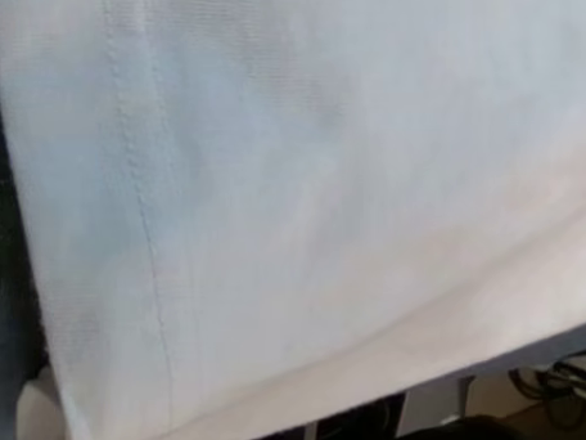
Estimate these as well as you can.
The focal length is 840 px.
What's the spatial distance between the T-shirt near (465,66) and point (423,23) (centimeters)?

1.3 cm.

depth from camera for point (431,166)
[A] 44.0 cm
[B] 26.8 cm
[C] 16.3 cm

C

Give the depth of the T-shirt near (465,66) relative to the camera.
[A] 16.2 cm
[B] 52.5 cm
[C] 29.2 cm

A

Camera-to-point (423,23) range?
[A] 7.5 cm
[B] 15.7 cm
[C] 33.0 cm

B

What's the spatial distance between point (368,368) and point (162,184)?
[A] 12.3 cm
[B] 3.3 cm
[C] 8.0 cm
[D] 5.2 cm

C

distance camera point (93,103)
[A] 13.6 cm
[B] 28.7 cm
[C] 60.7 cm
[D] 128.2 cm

A

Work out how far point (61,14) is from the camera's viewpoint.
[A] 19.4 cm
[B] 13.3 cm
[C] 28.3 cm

B

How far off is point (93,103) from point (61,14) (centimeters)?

1.5 cm.

